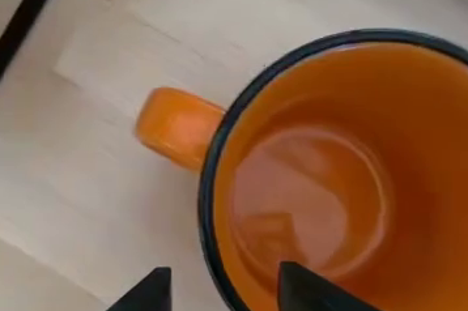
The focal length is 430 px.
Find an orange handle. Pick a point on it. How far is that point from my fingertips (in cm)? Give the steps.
Where the fingertips would meet: pixel (224, 290), depth ≈ 10.9 cm
Orange handle: pixel (179, 119), depth ≈ 14.7 cm
Ahead = object depth − fingertip depth = 14.7 − 10.9 = 3.8 cm
Right of the fingertips ≈ -1.2 cm
Down from the fingertips ≈ -5.3 cm
Straight-line distance = √(ahead² + right² + down²) = √(3.8² + (-1.2)² + (-5.3)²) = 6.6 cm
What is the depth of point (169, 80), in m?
0.23
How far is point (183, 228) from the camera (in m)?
0.23
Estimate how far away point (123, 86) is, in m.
0.23
